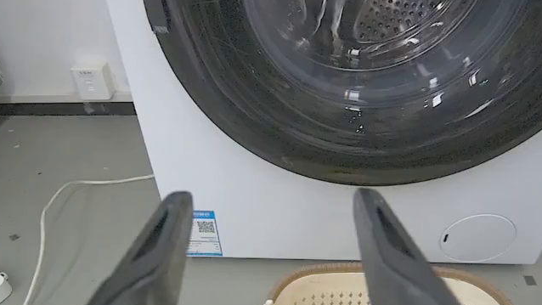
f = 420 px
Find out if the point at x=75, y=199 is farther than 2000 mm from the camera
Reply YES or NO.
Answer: NO.
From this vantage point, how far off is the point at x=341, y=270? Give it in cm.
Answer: 53.5 cm.
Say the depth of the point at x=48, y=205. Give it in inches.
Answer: 36.7 in.
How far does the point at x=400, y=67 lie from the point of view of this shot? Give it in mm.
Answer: 523 mm.
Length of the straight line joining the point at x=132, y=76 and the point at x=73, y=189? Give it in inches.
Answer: 22.0 in.
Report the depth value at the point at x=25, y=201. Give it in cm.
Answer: 94.6 cm.
